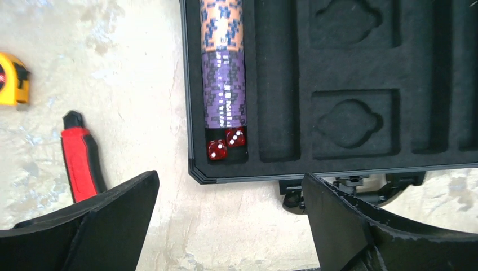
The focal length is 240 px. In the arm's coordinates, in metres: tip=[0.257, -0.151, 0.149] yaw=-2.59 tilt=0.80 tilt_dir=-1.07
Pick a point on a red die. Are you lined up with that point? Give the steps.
Red die: pixel (216, 145)
Where the gripper would land, going straight down: (229, 155)
Offset right in the image ≈ -0.013 m
Offset up in the image ≈ 0.011 m
Image right, in the arm's axes = (cos(yaw), sin(yaw)) = (cos(-2.59), sin(-2.59)) = (-0.852, -0.524)
Image up, in the arm's axes = (-sin(yaw), cos(yaw)) = (0.524, -0.852)
Move = offset right · image right + offset up · image up = -0.013 · (-0.852, -0.524) + 0.011 · (0.524, -0.852) = (0.017, -0.003) m
Goal = tip + move = (0.257, -0.151) + (0.017, -0.003) = (0.274, -0.154) m
Length of the move = √(0.017² + (-0.003)²) = 0.017 m
Lined up (within 0.02 m)? 0.017 < 0.02, so yes
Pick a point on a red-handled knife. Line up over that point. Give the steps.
Red-handled knife: pixel (78, 143)
Where the gripper would land, going straight down: (229, 155)
Offset right in the image ≈ -0.165 m
Offset up in the image ≈ 0.011 m
Image right, in the arm's axes = (cos(yaw), sin(yaw)) = (cos(-2.59), sin(-2.59)) = (-0.852, -0.524)
Image up, in the arm's axes = (-sin(yaw), cos(yaw)) = (0.524, -0.852)
Move = offset right · image right + offset up · image up = -0.165 · (-0.852, -0.524) + 0.011 · (0.524, -0.852) = (0.146, 0.077) m
Goal = tip + move = (0.257, -0.151) + (0.146, 0.077) = (0.403, -0.074) m
Length of the move = √(0.146² + 0.077²) = 0.165 m
Lined up before the move (within 0.02 m)? 0.165 ≥ 0.02, so no
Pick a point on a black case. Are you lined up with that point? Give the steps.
Black case: pixel (362, 68)
Where the gripper would land, going straight down: (229, 155)
Offset right in the image ≈ 0.129 m
Offset up in the image ≈ 0.088 m
Image right, in the arm's axes = (cos(yaw), sin(yaw)) = (cos(-2.59), sin(-2.59)) = (-0.852, -0.524)
Image up, in the arm's axes = (-sin(yaw), cos(yaw)) = (0.524, -0.852)
Move = offset right · image right + offset up · image up = 0.129 · (-0.852, -0.524) + 0.088 · (0.524, -0.852) = (-0.064, -0.143) m
Goal = tip + move = (0.257, -0.151) + (-0.064, -0.143) = (0.193, -0.294) m
Length of the move = √((-0.064)² + (-0.143)²) = 0.157 m
Lined up (within 0.02 m)? 0.157 ≥ 0.02, so no
